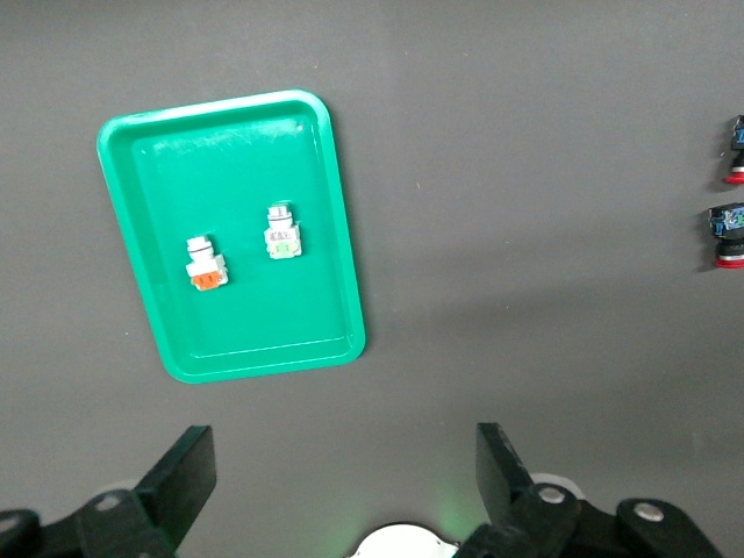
Query: Give me the width of the green tray, please.
A) 17 centimetres
B) 26 centimetres
C) 42 centimetres
Result: B
